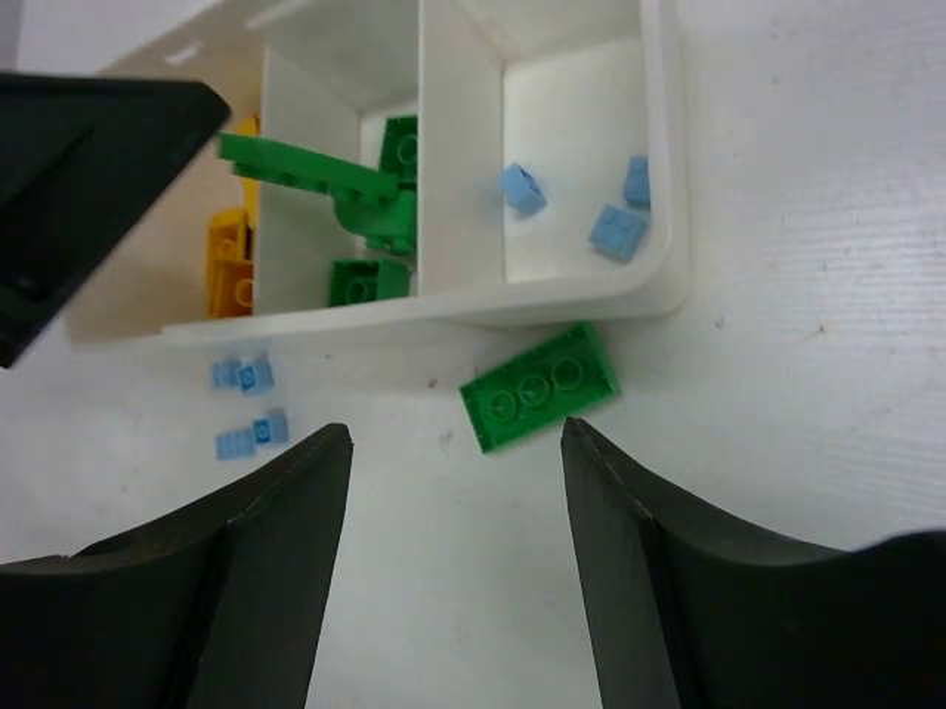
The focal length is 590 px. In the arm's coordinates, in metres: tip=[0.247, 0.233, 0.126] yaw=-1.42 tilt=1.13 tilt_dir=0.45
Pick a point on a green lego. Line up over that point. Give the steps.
Green lego: at (540, 387)
Going straight down, the gripper lands at: (598, 441)
Gap right in the image ≈ -0.020 m
Gap up in the image ≈ 0.021 m
Image right, in the arm's axes = (cos(yaw), sin(yaw)) = (cos(-1.42), sin(-1.42)) = (0.150, -0.989)
Image up, in the arm's axes = (-sin(yaw), cos(yaw)) = (0.989, 0.150)
Move = gap right * image right + gap up * image up = -0.020 * (0.150, -0.989) + 0.021 * (0.989, 0.150) = (0.018, 0.023) m
Target = tip + move = (0.247, 0.233) + (0.018, 0.023) = (0.265, 0.256) m
Distance to move = sqrt(0.018^2 + 0.023^2) = 0.029 m
Lined up before moving (within 0.02 m)? 0.029 >= 0.02, so no
